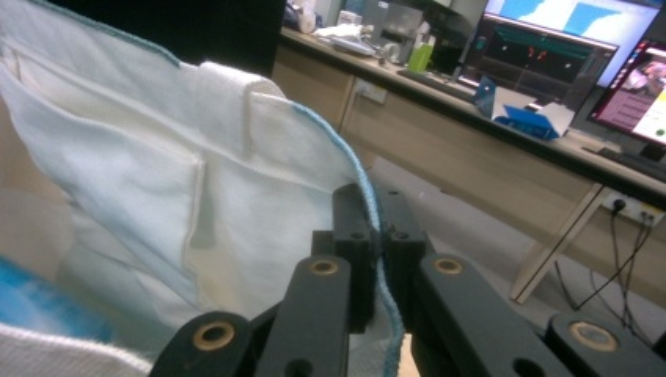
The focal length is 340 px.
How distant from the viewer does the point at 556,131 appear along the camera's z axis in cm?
140.9

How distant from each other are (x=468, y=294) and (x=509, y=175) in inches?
63.49

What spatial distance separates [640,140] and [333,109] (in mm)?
1540

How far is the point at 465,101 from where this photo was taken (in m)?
1.577

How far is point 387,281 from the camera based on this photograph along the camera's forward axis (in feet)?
0.268

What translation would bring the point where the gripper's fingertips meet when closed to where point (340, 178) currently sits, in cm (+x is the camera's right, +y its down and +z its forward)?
(-0.6, -1.0, 1.3)

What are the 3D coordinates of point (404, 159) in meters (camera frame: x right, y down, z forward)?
(0.367, -0.146, 1.742)

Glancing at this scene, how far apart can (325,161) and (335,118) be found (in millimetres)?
1788

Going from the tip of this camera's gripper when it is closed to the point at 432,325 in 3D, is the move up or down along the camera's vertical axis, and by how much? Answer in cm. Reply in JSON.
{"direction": "down", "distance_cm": 2.1}

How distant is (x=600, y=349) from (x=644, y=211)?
1671mm

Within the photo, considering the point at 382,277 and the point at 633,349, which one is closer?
the point at 633,349

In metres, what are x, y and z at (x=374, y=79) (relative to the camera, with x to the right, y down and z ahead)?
(0.206, -0.531, 1.667)

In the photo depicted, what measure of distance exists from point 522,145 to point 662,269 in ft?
2.271

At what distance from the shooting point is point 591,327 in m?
0.057

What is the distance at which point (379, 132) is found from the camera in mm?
1775

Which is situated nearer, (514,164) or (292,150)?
(292,150)

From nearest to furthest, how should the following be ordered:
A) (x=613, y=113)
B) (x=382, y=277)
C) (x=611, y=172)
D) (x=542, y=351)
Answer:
(x=542, y=351) → (x=382, y=277) → (x=611, y=172) → (x=613, y=113)

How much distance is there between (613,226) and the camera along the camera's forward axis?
1.345 m

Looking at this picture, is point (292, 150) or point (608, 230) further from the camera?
point (608, 230)

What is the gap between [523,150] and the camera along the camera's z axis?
1.389 metres

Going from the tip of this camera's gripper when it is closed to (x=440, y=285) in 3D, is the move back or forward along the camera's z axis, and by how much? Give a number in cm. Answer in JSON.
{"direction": "back", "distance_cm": 4.8}

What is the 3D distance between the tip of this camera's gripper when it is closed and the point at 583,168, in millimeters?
1541

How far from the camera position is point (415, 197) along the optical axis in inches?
89.95

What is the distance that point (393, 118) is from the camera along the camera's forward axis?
1.706m

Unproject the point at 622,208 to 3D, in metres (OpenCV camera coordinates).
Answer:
(1.126, 0.078, 1.313)

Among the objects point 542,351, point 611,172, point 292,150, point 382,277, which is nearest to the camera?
point 542,351

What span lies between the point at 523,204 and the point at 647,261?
472mm
